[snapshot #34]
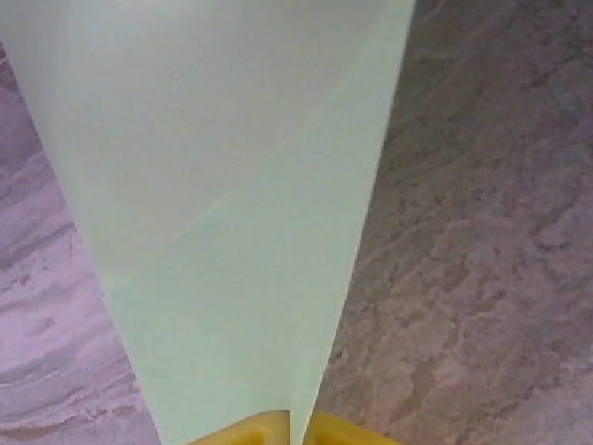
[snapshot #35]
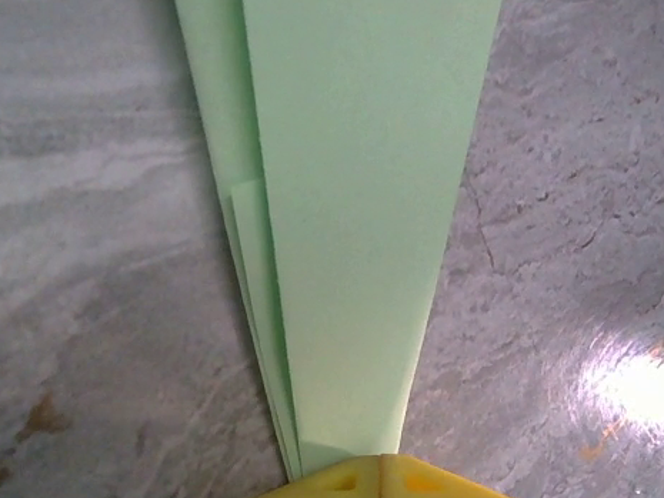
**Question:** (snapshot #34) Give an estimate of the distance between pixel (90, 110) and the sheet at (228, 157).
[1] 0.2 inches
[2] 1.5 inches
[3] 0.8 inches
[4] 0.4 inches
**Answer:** 2

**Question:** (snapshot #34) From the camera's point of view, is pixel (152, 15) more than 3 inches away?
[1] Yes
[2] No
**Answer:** 1

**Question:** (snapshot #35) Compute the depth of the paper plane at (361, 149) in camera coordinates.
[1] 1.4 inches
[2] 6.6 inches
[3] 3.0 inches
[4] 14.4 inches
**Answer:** 3

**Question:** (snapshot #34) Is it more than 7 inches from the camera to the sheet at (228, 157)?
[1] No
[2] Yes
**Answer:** 1

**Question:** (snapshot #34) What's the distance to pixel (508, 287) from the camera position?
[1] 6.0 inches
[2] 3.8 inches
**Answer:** 2

